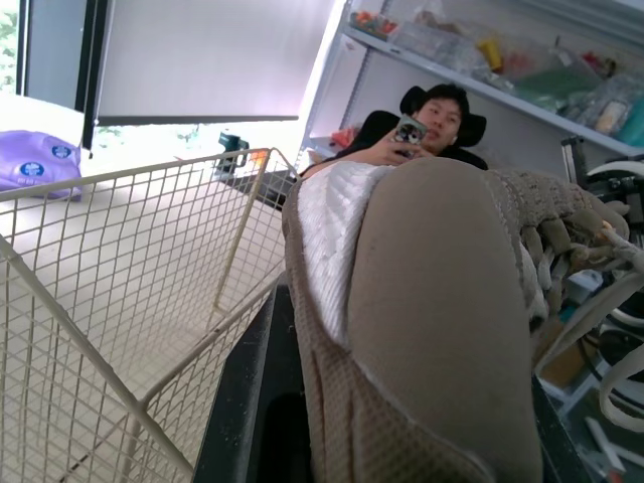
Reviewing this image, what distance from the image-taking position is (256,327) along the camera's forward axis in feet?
0.239

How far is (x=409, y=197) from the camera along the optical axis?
0.072 m

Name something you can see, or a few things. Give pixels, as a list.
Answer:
- seated person [424,122]

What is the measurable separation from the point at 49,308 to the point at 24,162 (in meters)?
0.487

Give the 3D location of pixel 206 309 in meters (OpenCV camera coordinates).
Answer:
(-0.121, 0.071, 0.413)

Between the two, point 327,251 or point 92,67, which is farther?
point 92,67

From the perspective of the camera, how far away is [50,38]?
2.824ft

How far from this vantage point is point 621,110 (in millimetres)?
1281

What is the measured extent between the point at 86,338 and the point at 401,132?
90.2 centimetres

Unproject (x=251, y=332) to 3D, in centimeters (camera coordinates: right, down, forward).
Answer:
(-1.3, 1.7, 7.2)

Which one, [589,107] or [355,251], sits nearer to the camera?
[355,251]

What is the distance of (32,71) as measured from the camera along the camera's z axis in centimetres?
88.6

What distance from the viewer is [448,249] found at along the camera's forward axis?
2.53 inches

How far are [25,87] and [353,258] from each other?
1.149m

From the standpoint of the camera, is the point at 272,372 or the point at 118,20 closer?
the point at 272,372

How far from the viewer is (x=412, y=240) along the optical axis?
0.065 meters

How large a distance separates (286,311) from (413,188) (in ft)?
0.107

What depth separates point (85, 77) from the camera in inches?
35.40
